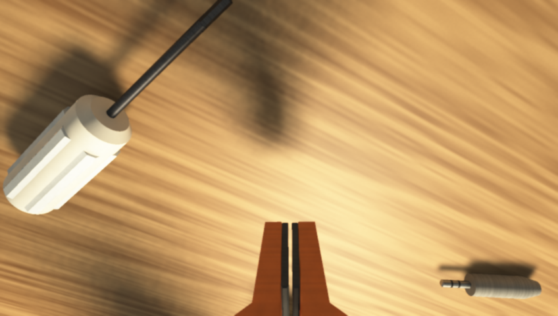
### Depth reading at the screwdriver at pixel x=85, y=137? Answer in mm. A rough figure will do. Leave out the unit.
113

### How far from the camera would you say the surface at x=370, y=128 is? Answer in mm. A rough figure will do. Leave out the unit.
135

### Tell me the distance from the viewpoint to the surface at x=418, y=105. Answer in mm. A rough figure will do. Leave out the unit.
129

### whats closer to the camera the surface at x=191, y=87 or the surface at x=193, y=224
surface at x=191, y=87

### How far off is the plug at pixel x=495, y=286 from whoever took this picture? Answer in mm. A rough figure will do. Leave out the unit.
174

